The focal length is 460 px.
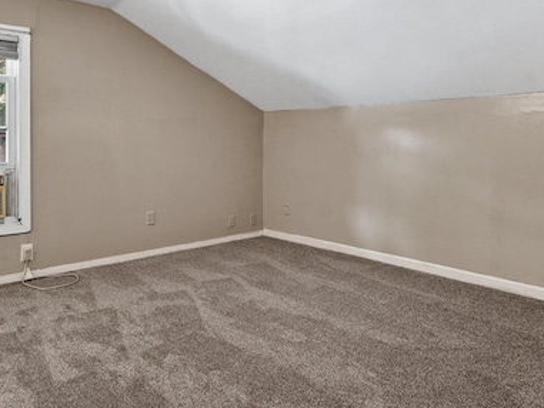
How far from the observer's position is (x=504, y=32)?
249cm

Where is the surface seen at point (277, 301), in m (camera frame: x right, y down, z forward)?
(0.05, 0.64, 3.11)

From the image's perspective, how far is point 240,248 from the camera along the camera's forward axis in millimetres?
4571

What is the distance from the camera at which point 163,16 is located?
3.69m

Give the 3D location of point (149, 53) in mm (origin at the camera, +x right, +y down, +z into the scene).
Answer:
(-1123, -1395, 4176)

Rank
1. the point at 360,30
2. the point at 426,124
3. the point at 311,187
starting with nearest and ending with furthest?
the point at 360,30, the point at 426,124, the point at 311,187

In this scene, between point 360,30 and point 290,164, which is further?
point 290,164

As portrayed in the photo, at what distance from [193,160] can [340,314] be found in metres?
2.36

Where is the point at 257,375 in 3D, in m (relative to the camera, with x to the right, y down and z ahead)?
(-0.06, 0.77, 2.16)

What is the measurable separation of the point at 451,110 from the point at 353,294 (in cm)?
160

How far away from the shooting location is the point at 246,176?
5.03m

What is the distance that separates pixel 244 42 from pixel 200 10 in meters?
0.44

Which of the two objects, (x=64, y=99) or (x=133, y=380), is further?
(x=64, y=99)

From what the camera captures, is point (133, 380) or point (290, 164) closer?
point (133, 380)

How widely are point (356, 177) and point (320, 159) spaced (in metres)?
0.48

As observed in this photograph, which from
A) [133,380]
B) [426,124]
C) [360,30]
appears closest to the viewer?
[133,380]

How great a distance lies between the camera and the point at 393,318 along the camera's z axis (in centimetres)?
278

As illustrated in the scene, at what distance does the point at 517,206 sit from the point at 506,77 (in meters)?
0.90

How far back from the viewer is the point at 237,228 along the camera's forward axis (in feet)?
16.5

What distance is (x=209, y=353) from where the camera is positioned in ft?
7.88

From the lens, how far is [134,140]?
13.7 feet

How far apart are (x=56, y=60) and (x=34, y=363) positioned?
94.4 inches

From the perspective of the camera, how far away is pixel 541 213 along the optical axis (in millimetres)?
2980
